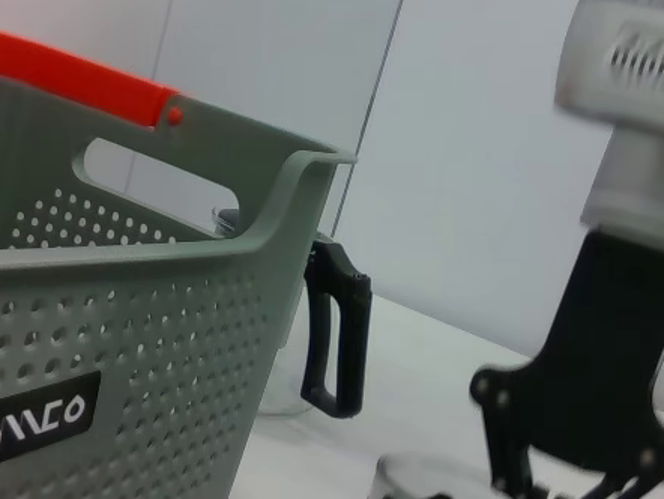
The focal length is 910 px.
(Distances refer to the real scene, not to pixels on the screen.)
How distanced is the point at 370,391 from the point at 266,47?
0.300 meters

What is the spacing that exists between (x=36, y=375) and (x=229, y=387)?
0.385 feet

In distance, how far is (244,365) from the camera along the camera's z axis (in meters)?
0.385

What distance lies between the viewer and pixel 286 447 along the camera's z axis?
56.0 cm

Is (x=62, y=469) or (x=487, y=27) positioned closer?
(x=62, y=469)

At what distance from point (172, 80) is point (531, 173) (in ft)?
1.358

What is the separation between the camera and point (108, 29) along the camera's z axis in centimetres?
60.6

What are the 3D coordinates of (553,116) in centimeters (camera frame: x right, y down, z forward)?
(22.1, -13.3, 91.9)

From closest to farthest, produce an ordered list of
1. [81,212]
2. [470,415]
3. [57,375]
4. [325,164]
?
[57,375]
[325,164]
[81,212]
[470,415]

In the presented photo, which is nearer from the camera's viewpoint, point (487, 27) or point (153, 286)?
point (153, 286)

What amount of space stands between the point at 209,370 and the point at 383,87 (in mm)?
672

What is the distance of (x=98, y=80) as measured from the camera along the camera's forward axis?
0.495 meters

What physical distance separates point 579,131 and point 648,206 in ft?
1.900

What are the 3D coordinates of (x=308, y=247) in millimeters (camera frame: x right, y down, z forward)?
(-10, -1, 398)

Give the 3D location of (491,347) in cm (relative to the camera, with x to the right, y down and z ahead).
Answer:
(16.1, 9.9, 92.3)

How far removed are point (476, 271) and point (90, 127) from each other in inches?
21.98

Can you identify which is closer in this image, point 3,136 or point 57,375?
point 57,375

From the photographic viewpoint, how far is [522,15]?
91.8 centimetres

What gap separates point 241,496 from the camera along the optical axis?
1.595ft

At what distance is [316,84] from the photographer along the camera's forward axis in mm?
858

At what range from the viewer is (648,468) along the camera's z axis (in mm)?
367

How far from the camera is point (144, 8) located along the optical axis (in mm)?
629

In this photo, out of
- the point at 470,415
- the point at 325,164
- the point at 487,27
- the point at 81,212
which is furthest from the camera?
the point at 487,27
